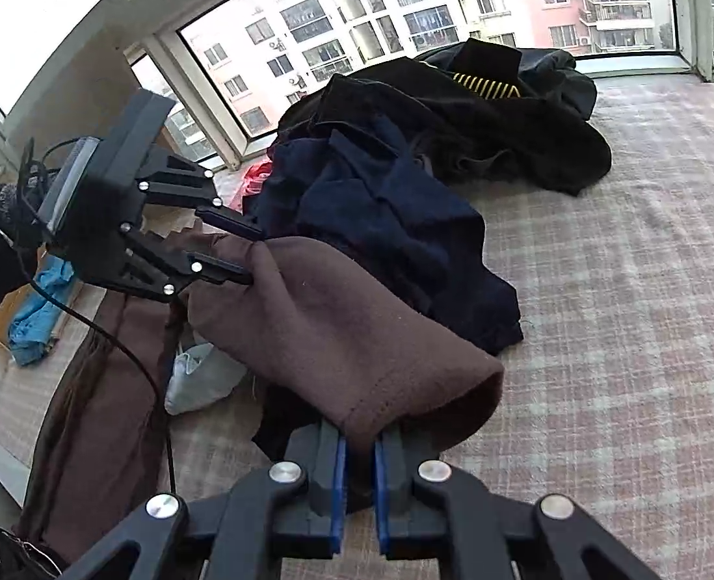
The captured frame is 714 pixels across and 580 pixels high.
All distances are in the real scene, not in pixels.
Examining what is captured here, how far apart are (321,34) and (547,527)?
0.76 metres

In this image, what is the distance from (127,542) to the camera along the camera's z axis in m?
0.05

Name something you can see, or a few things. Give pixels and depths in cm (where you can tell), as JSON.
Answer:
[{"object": "white cloth", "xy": [203, 376], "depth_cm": 37.8}, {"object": "checked cover", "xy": [683, 311], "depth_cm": 25.0}, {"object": "brown garment", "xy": [346, 329]}]

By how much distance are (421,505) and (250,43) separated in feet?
2.62

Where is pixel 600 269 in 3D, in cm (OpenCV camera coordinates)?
(21.8, -1.8, 31.1)

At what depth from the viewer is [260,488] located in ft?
0.23

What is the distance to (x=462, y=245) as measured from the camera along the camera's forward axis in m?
0.29

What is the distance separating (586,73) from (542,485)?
0.60 meters

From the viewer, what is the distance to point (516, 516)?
6.5 centimetres

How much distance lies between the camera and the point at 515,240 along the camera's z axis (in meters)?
0.37

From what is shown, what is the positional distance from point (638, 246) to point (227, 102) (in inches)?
31.33

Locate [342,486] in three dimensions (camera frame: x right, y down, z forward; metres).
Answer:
(-0.003, 0.041, 0.077)

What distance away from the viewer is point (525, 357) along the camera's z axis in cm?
29.9

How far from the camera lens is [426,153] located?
1.283 ft

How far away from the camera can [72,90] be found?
0.61 meters

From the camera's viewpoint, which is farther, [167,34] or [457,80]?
[167,34]

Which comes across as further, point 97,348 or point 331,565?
point 97,348

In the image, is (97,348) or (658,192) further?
(97,348)
